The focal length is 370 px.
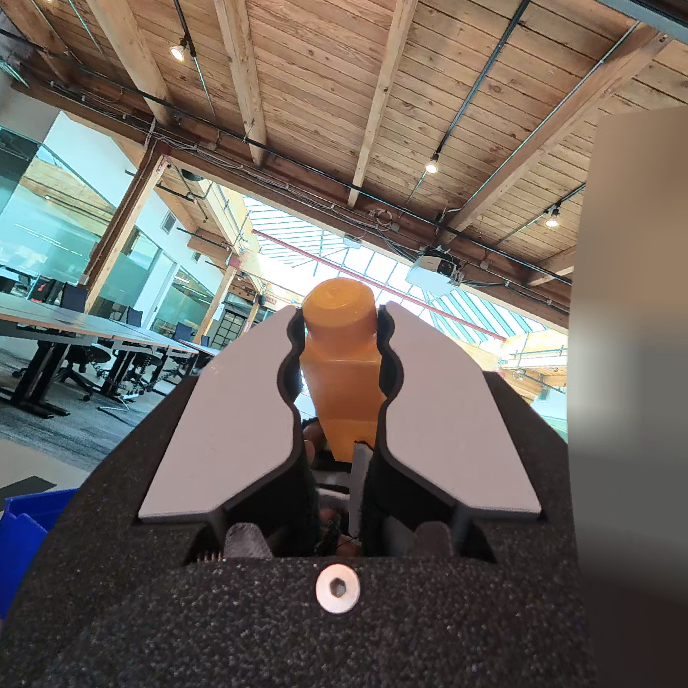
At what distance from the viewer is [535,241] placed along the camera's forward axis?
4168mm

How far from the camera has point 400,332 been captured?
4.31 inches

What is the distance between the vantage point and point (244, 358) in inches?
3.93

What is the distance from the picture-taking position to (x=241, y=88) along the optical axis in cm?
322.4

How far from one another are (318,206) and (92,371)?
328.7 cm

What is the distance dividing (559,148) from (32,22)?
17.366 feet

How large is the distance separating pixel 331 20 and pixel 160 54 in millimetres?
2136

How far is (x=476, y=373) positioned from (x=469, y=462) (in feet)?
0.094

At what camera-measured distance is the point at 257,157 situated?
4.278m

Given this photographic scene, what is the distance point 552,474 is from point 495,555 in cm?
2.2

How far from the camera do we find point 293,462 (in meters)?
0.072

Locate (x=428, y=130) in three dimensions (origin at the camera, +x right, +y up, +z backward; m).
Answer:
(0.753, 1.904, -3.201)

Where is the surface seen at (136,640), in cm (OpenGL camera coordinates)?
(-2.6, -3.6, -4.6)

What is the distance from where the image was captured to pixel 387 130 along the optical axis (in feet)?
11.137

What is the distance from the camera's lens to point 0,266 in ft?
15.322

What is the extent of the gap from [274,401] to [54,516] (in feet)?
1.872

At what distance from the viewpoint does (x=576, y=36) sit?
2073mm

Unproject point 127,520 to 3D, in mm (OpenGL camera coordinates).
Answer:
(-37, -30, -63)
